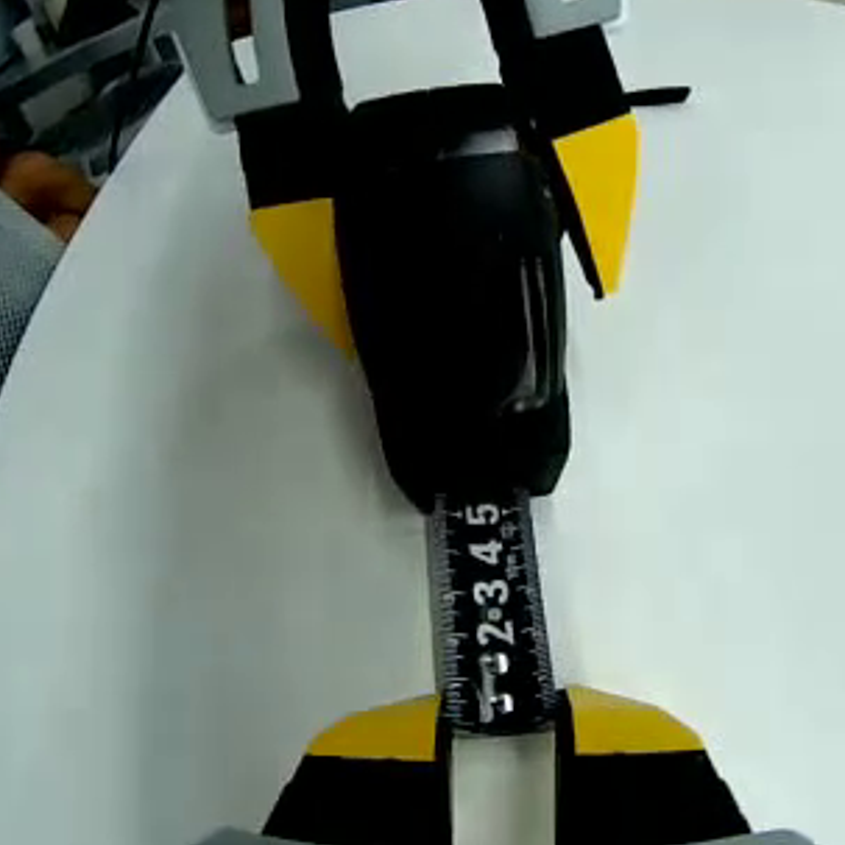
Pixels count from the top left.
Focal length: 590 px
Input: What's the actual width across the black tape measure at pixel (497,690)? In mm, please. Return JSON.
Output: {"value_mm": 23}
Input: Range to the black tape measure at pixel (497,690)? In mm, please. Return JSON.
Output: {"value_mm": 112}
